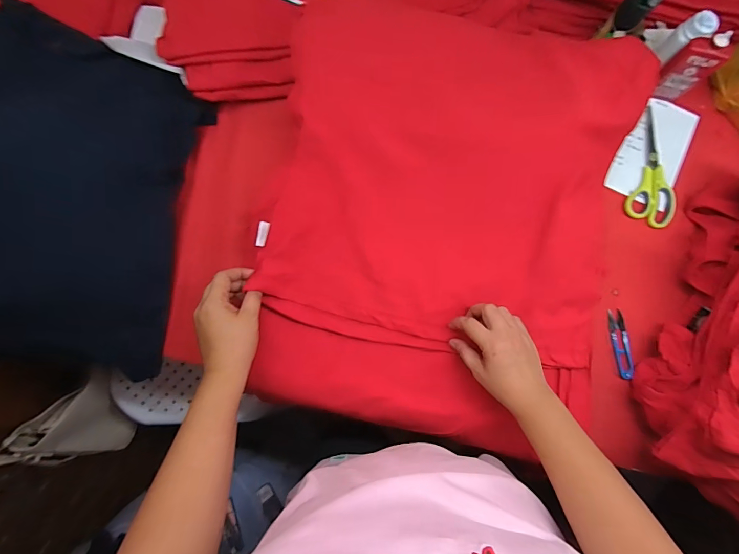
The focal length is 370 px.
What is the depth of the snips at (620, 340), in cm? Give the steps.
Opposite edges: (613, 310), (629, 381)
Physical size ≈ 11.1 cm
Apparent size = √((629 - 613)² + (381 - 310)²) = 73 px
Depth = focal length · physical size / apparent size = 370 · 11.1 / 73 = 56.3 cm
